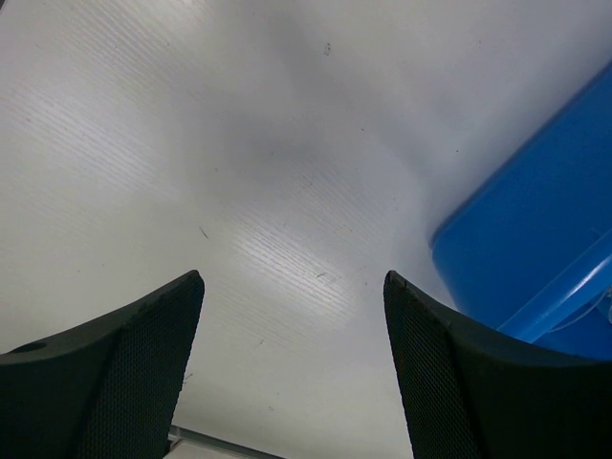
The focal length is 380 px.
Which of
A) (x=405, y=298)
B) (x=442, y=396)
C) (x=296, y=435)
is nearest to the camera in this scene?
(x=442, y=396)

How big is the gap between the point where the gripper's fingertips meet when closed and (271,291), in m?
0.21

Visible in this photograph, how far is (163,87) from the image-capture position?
246 mm

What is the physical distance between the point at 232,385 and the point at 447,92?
36.6 centimetres

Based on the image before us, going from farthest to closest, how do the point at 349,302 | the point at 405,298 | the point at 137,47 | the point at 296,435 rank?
the point at 296,435 → the point at 349,302 → the point at 137,47 → the point at 405,298

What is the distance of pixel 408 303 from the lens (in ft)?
0.36

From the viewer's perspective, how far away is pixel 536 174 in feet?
0.92

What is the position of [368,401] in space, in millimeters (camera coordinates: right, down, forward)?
(82, 219, 487)

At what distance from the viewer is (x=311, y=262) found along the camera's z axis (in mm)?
346

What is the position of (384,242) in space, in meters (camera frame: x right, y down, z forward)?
(0.073, 0.009, 0.348)

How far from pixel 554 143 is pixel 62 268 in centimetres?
40.4

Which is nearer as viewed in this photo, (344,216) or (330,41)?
(330,41)

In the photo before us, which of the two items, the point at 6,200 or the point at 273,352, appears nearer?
the point at 6,200

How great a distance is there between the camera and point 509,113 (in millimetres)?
298

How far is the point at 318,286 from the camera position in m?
0.36

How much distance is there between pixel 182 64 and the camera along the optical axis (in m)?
0.24

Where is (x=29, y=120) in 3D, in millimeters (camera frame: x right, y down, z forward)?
(-181, -73, 243)

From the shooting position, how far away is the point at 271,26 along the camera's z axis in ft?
0.78

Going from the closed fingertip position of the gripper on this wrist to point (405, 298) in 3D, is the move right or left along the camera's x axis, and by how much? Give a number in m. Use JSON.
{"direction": "right", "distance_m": 0.037}

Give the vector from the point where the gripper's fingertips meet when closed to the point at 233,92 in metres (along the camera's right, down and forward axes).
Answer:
(-0.043, -0.112, 0.106)

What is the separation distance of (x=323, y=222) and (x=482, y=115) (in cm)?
15.3

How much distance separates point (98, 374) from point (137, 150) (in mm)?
221

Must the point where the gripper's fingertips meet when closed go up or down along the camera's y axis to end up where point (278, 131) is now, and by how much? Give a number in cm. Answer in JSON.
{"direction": "up", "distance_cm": 9.1}

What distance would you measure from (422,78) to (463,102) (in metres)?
0.04

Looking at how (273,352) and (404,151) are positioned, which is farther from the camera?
(273,352)

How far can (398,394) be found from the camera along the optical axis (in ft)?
1.61

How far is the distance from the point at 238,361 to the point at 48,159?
0.860 ft
